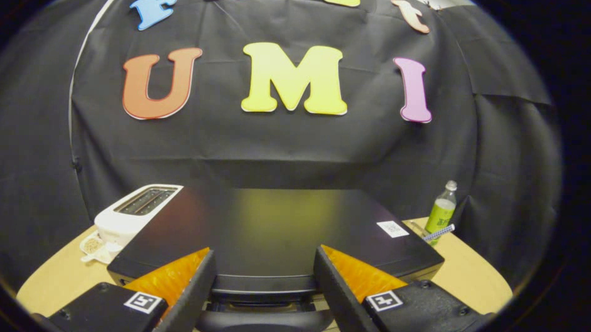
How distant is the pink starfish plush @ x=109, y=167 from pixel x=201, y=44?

not in frame

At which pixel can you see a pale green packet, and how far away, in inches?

pale green packet not found

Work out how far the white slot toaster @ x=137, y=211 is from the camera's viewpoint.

about 10.0 inches

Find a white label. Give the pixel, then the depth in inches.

x=392, y=229, 8.4 inches

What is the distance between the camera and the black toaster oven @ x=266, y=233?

about 7.9 inches

